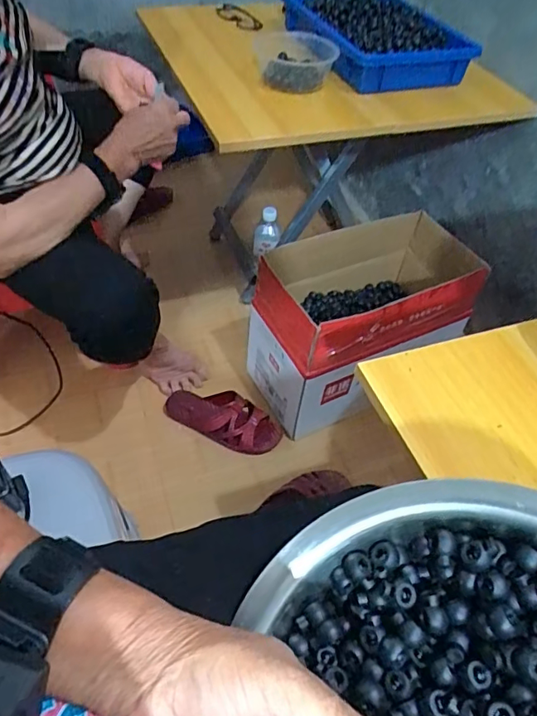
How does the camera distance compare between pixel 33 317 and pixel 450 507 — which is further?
pixel 33 317

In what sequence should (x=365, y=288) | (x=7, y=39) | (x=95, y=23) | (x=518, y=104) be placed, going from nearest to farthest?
(x=7, y=39), (x=518, y=104), (x=365, y=288), (x=95, y=23)

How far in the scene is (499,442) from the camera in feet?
1.476

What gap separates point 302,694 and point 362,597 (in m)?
0.109

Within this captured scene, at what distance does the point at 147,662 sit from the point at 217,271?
1177 mm

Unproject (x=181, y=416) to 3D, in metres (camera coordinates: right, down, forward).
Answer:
(-0.173, 0.116, 1.028)

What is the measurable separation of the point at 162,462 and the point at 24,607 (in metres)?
0.748

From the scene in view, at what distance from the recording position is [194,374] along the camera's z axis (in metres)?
1.091

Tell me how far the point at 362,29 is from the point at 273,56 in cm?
18.8

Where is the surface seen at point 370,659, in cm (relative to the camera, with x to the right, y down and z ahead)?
(6.3, 18.6, 32.0)

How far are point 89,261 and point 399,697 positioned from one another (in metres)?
0.592

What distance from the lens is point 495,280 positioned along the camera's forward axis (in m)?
1.086

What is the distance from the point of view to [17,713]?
20.7 cm

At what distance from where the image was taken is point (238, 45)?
1144mm

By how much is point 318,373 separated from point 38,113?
0.575 meters

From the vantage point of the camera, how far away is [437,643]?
316mm

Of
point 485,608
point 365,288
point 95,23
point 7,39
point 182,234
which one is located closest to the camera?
point 485,608

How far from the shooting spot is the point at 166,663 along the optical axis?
24.0cm

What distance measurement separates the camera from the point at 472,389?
479 millimetres

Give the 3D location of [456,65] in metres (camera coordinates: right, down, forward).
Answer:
(0.338, -0.525, 0.935)

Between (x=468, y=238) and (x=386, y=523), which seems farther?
(x=468, y=238)

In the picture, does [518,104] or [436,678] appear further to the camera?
[518,104]

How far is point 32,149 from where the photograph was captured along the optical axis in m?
0.763
